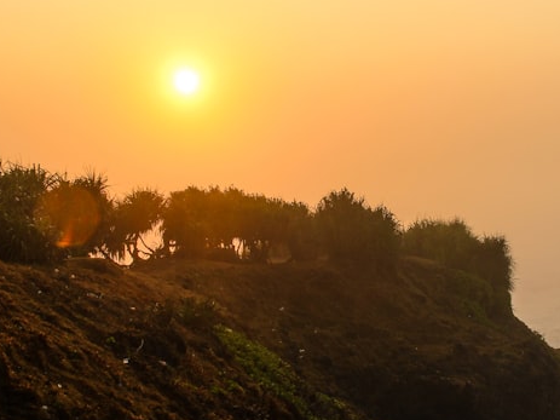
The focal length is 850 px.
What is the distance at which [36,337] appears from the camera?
19910 millimetres

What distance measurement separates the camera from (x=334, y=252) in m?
44.5

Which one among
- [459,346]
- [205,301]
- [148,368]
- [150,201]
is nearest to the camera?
[148,368]

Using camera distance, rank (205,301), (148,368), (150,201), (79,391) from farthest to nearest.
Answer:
(150,201)
(205,301)
(148,368)
(79,391)

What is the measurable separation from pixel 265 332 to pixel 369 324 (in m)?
6.19

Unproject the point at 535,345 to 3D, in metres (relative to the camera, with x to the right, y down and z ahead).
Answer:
(11.62, 6.18, 37.51)

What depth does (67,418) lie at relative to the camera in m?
17.0

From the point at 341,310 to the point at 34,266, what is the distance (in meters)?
15.3

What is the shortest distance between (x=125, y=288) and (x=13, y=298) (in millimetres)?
6889

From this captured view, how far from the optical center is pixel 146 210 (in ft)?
149

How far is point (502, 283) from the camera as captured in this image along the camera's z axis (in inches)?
2323

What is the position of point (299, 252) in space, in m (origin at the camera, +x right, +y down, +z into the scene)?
(1.16, 2.46, 48.86)

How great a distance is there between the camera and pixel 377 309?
39513 mm

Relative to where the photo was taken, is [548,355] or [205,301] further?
[548,355]

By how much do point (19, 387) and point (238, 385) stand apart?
27.9 ft

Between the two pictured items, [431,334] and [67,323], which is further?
[431,334]

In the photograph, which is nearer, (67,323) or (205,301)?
(67,323)

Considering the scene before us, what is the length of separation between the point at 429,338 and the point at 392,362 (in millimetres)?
4513

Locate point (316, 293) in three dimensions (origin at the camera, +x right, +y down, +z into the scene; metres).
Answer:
(1.71, 3.90, 39.33)

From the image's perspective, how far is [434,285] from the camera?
46972 mm

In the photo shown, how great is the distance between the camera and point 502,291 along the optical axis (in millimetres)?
57501

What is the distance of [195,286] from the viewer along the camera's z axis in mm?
35312

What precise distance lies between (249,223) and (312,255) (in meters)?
4.08
